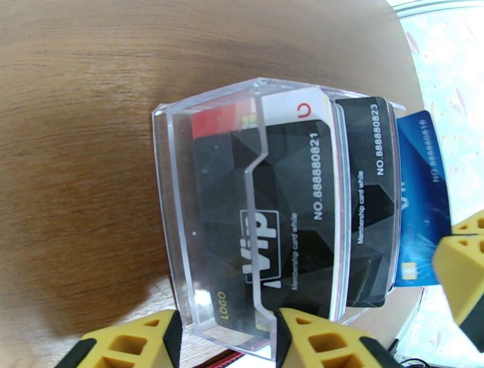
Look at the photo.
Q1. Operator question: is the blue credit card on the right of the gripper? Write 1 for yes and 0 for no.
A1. 1

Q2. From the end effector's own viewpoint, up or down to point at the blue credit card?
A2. Move up in the image.

